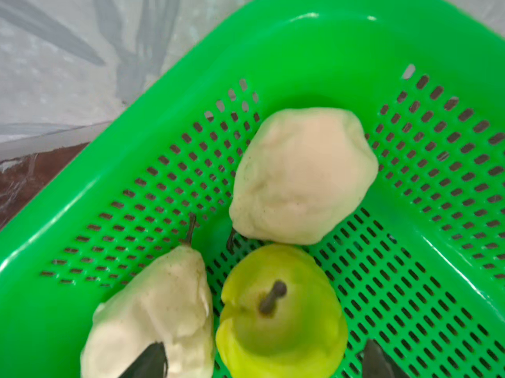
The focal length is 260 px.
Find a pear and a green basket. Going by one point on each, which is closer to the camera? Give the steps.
Pear: at (281, 337), depth ≈ 12.6 cm
Green basket: at (481, 264), depth ≈ 15.4 cm
Compare the depths: 12.6 < 15.4
Closer to the camera: pear
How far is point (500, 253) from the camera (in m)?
0.139
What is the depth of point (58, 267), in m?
0.124
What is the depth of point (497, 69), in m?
0.096
